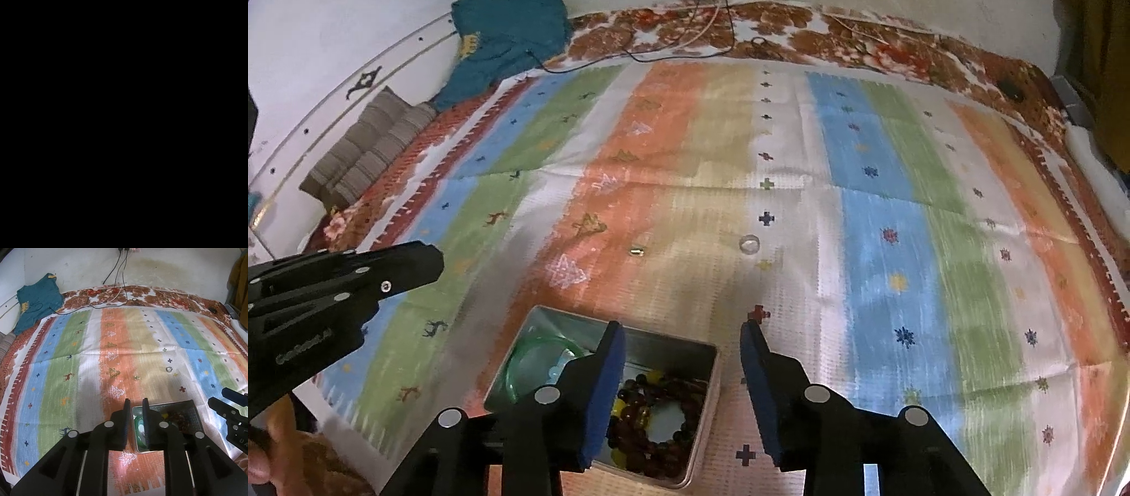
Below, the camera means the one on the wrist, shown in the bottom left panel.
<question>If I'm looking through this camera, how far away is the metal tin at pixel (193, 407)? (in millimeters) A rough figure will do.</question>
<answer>217 mm</answer>
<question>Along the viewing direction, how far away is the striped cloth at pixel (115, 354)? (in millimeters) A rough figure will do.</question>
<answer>393 mm</answer>
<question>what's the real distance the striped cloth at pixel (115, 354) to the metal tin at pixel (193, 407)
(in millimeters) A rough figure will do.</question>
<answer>287 mm</answer>
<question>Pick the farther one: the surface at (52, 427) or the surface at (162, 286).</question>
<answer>the surface at (162, 286)</answer>
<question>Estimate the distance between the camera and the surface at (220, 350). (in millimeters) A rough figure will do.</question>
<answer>451 mm</answer>
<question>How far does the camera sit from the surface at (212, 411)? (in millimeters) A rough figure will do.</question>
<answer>256 mm</answer>
